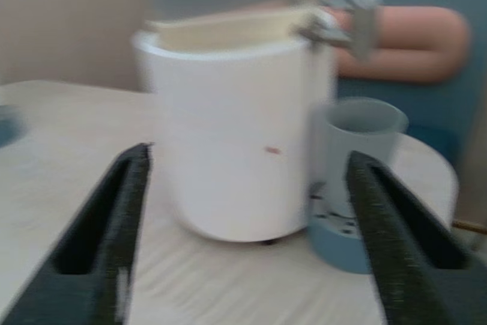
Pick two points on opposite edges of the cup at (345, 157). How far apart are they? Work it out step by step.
Actual size ≈ 12.1 cm
Edge pixels: (325, 197), (376, 100)
Size in pixels = √((376 − 325)² + (197 − 100)²) = 110 px
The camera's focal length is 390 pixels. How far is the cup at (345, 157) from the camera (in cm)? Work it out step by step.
Depth = focal length × actual size ÷ size in pixels = 390 × 12.1 ÷ 110 = 42.9 cm
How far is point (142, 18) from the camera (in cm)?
149.4
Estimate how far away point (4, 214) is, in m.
0.661
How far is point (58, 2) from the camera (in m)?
1.234
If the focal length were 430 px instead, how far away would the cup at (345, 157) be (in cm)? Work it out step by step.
Depth = focal length × actual size ÷ size in pixels = 430 × 12.1 ÷ 110 = 47.3 cm
